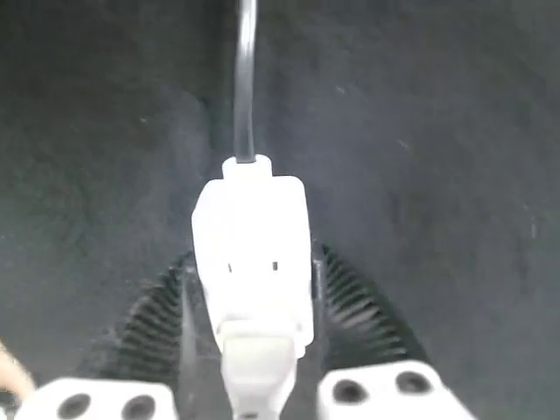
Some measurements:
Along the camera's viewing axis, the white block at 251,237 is 10.7 centimetres out.
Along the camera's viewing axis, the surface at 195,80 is 11.4 centimetres out.
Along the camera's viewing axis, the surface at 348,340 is 9.0 centimetres out.
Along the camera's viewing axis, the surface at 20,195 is 13.1 centimetres out.
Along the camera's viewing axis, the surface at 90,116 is 11.9 centimetres out.
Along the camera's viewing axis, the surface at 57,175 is 12.8 centimetres out.
